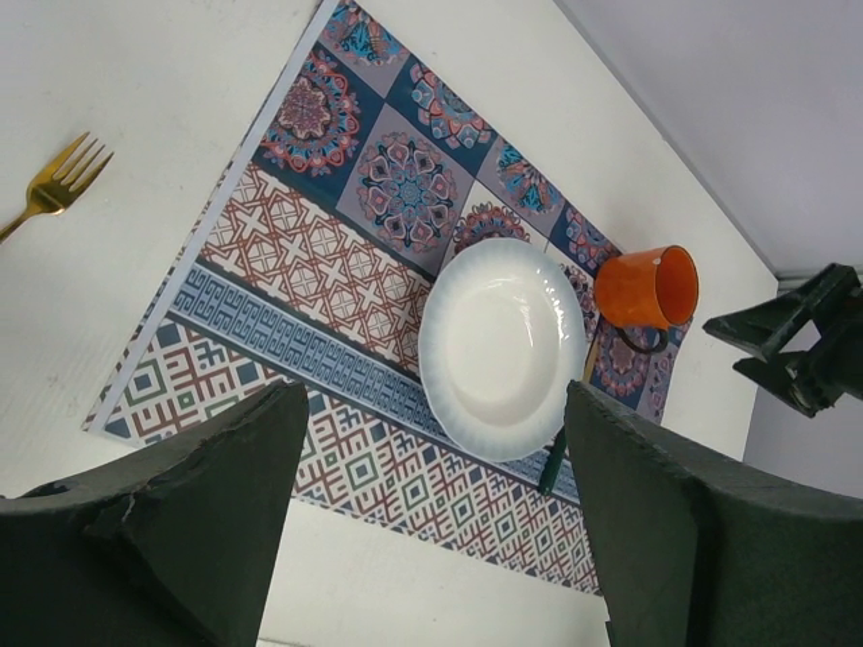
[request] What lateral correction lines the TCP up with the green-handled gold fork, in m?
[reply] left: 0.239
[request] How far should I advance the hand so its fingertips are level with the plate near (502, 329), in m?
[reply] 0.257
[request] What's the horizontal offset of the plate from the tool tip in this view, in m?
[reply] right: 0.067
[request] i need the depth for the green-handled gold fork
(Unit: m)
[reply] 0.331
